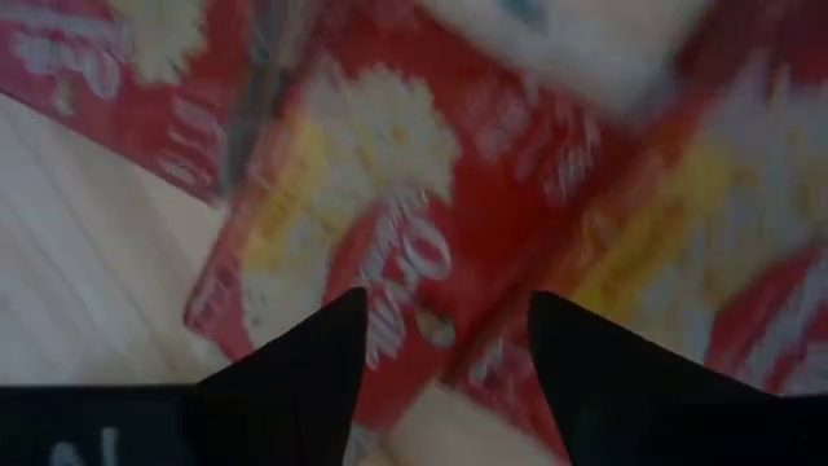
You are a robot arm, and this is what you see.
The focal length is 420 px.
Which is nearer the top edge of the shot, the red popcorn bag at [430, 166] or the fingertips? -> The red popcorn bag at [430, 166] is closer to the top edge than the fingertips.
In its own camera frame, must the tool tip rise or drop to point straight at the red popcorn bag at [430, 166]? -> Head up to aim at the red popcorn bag at [430, 166].
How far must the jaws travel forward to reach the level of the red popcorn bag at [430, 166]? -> Something like 3.3cm.
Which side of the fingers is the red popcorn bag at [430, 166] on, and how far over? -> Best guess: 0.6cm left.
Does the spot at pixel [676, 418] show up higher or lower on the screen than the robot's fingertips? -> In the image, the spot at pixel [676, 418] appears lower than the robot's fingertips.
